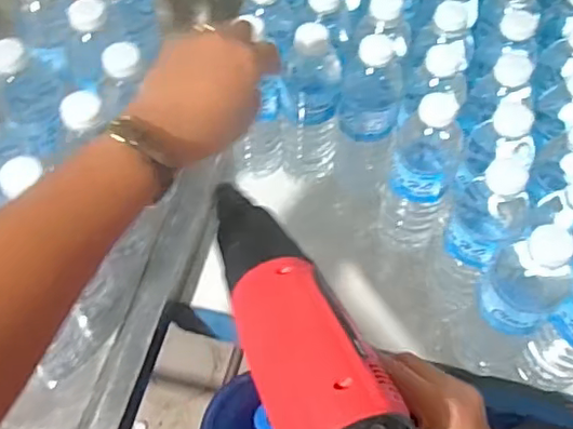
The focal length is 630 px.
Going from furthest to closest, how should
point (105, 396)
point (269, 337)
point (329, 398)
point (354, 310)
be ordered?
point (354, 310)
point (105, 396)
point (269, 337)
point (329, 398)

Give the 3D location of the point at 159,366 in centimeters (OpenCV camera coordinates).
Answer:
(-28.9, 34.7, 143.0)

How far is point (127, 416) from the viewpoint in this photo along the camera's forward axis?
572 mm

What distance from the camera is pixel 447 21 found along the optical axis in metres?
0.62

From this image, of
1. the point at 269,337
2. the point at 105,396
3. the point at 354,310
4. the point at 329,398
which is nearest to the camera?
the point at 329,398

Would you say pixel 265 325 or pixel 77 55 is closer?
pixel 265 325

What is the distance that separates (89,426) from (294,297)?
0.915 feet

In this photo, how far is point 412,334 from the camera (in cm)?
65.2

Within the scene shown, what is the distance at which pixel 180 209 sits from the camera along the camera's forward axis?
68.4 cm

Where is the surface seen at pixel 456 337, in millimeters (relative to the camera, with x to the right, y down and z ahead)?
(170, 123, 634)

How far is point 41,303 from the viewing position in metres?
0.31

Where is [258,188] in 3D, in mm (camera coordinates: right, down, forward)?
(-33, -31, 753)

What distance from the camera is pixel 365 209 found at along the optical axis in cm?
73.0

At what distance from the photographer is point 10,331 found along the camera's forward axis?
0.955ft

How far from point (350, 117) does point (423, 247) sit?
16.5 cm

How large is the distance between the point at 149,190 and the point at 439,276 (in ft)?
1.29

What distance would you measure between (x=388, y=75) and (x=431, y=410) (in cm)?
33.5

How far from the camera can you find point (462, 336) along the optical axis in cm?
63.2

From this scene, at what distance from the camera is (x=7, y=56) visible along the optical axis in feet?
1.74

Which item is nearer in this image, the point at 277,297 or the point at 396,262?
the point at 277,297

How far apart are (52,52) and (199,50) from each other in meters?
0.27

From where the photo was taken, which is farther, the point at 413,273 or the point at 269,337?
the point at 413,273

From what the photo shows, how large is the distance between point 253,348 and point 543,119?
0.40m
